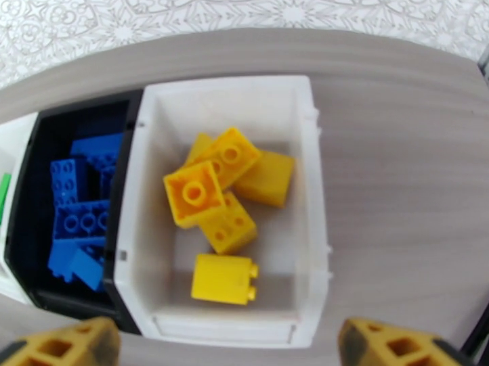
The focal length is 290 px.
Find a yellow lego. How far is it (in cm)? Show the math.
Location: (221, 277)
Endpoints: (194, 275), (249, 281)
Apparent size = √((249 - 194)² + (281 - 275)²) = 55 px
Actual size ≈ 3.8 cm
Distance = focal length · actual size / apparent size = 290 · 3.8 / 55 = 20.0 cm
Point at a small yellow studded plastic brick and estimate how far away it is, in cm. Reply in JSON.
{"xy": [233, 154], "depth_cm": 20.5}
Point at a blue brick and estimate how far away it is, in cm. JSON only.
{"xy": [69, 173], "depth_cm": 22.3}
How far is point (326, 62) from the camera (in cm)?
27.7
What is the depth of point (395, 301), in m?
0.193
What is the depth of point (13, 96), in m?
0.355
